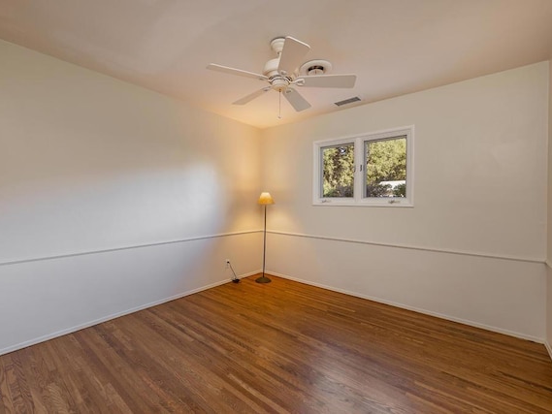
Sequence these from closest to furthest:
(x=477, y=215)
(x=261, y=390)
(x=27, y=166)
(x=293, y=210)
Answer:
(x=261, y=390) → (x=27, y=166) → (x=477, y=215) → (x=293, y=210)

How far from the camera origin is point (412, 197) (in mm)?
3214

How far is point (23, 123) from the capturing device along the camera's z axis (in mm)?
2229

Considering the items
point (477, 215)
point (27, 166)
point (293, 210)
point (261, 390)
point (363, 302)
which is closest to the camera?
point (261, 390)

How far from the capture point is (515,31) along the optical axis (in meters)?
2.06

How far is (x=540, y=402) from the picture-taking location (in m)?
1.80

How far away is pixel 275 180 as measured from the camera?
4.56 m

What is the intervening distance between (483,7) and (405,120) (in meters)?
1.49

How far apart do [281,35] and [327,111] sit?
1954 millimetres

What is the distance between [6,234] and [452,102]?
4.54 metres

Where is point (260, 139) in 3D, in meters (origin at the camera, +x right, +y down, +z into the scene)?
(-0.29, -1.22, 4.70)

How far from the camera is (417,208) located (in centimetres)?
319

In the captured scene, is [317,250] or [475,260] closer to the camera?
[475,260]

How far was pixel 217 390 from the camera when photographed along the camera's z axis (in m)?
1.84

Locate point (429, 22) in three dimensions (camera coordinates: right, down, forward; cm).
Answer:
(112, -135, 194)

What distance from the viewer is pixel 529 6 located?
1.80 meters

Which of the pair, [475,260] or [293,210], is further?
[293,210]

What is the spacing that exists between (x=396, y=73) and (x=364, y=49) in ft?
2.05

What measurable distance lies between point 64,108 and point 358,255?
378 cm

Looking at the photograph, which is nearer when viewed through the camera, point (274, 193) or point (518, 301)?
point (518, 301)

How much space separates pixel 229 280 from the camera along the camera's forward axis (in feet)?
13.7

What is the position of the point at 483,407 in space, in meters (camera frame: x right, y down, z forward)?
(1.35, 1.31, 1.75)

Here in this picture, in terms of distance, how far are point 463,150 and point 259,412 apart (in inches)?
123
